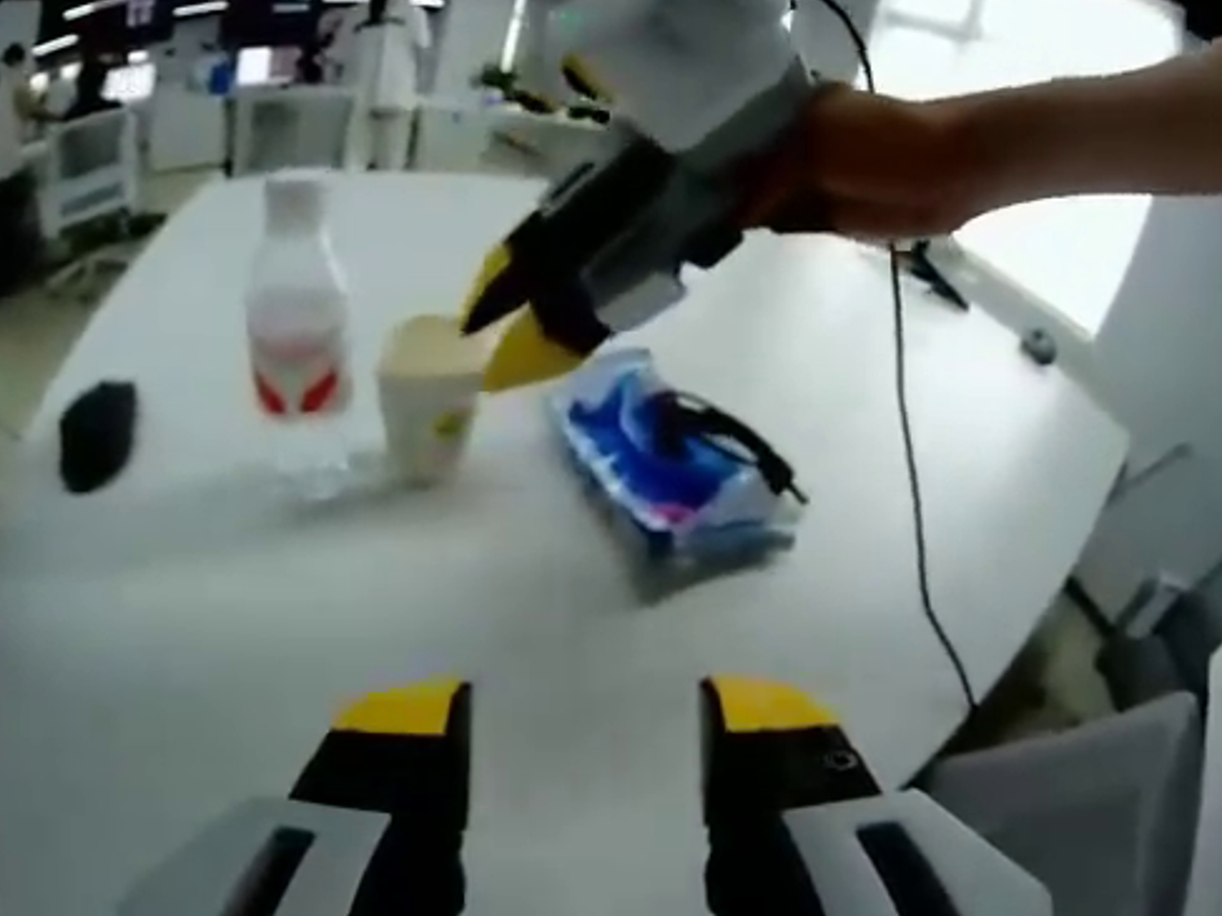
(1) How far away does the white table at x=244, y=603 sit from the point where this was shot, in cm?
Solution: 21.5
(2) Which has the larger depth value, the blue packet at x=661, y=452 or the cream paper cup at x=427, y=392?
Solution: blue packet
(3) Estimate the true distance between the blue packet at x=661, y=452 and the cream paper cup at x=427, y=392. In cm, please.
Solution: 15.4
